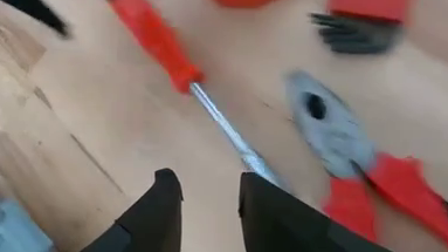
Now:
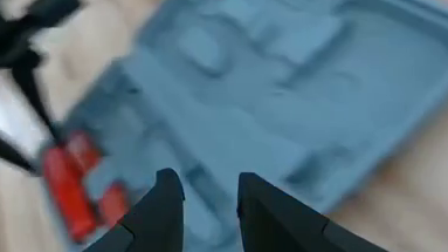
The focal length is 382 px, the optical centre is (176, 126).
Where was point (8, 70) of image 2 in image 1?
out of view
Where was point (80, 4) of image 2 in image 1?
out of view
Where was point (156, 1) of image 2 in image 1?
out of view
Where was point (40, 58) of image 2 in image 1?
out of view
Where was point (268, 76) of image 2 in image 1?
out of view
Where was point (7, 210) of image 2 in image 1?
out of view
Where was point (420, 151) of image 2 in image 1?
out of view
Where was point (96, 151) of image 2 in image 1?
out of view
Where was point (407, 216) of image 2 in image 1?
out of view
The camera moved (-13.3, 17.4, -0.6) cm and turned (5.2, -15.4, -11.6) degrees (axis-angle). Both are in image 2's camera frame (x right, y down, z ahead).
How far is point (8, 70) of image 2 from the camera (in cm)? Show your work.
In image 1: out of view, so can't triangulate
Estimated depth ≈ 24.9 cm
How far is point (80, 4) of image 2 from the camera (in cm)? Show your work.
In image 1: out of view, so can't triangulate
Estimated depth ≈ 25.2 cm
